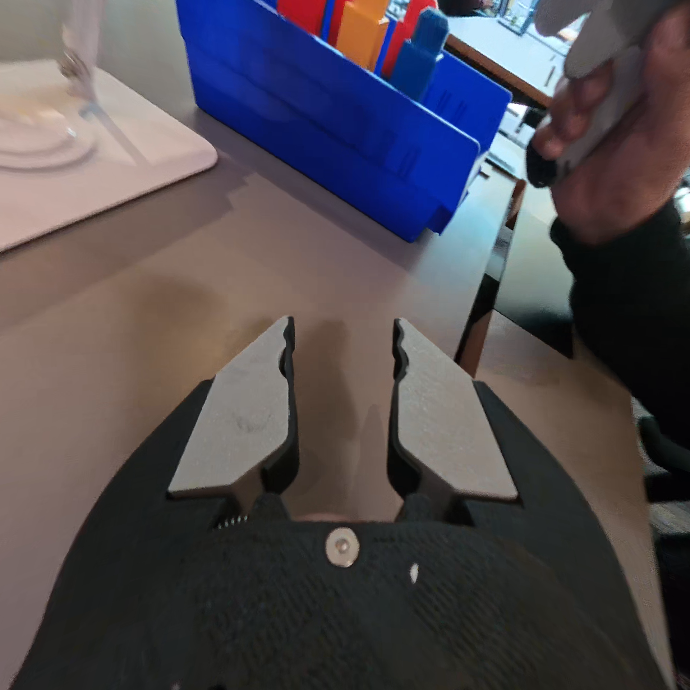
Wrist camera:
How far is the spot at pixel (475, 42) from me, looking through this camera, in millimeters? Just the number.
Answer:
1326
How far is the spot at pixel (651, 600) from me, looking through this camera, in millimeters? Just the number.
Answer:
182
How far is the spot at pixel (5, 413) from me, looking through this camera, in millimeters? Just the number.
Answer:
131
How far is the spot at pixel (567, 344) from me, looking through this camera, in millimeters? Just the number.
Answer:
295
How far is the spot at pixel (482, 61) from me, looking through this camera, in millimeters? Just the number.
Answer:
1234
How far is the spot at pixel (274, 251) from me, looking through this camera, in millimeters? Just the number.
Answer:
232
